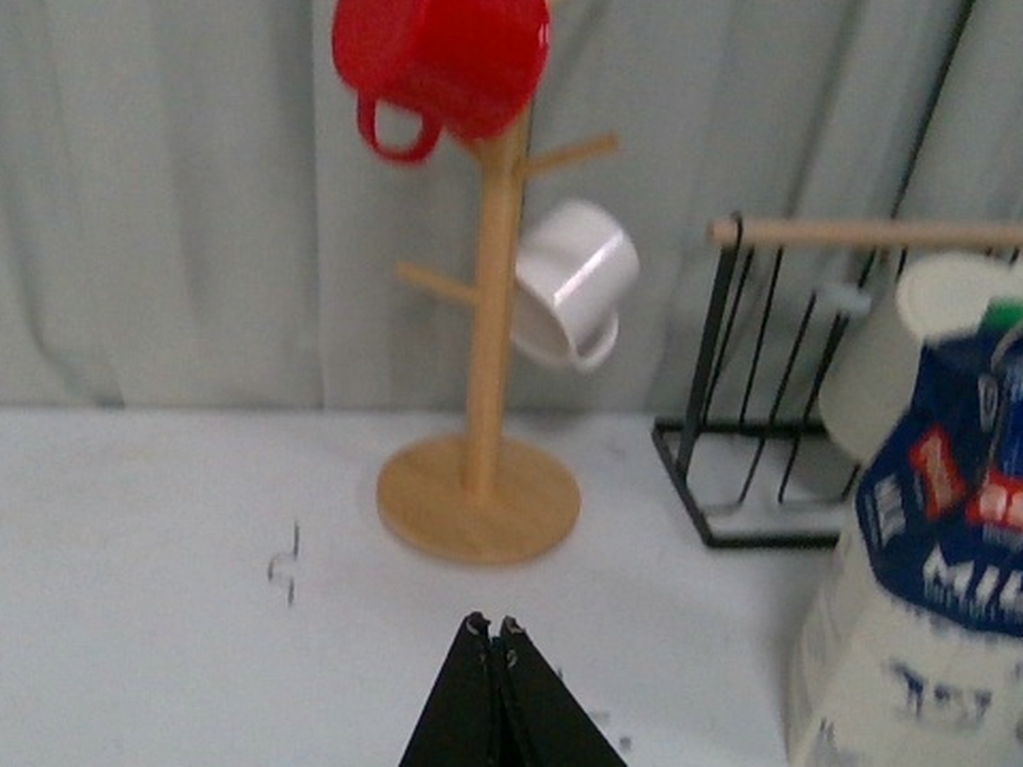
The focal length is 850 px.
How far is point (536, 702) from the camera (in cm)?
8.2
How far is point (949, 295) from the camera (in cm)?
42.1
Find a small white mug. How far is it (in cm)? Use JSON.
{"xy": [578, 260], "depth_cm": 46.3}
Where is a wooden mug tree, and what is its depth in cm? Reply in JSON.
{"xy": [474, 497], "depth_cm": 51.9}
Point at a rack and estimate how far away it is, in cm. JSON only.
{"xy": [753, 341], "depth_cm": 55.6}
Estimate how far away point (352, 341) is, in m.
0.57
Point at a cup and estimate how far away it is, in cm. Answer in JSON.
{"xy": [435, 33], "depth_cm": 33.5}
